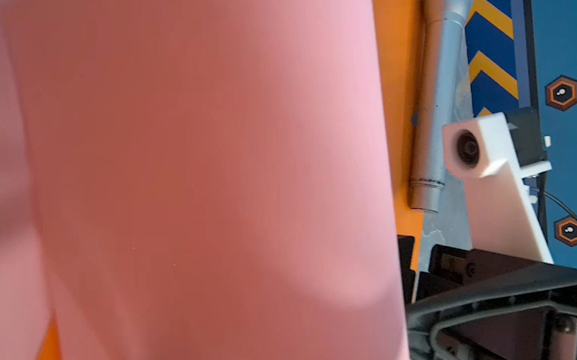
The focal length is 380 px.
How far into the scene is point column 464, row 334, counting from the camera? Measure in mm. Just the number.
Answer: 162
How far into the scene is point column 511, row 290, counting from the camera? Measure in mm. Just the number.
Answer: 147
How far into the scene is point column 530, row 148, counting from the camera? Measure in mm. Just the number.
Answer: 202
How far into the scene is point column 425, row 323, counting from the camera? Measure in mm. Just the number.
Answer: 145
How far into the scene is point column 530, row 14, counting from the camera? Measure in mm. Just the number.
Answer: 506
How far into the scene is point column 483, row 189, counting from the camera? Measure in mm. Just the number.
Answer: 212
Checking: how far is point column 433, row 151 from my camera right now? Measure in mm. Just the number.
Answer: 342
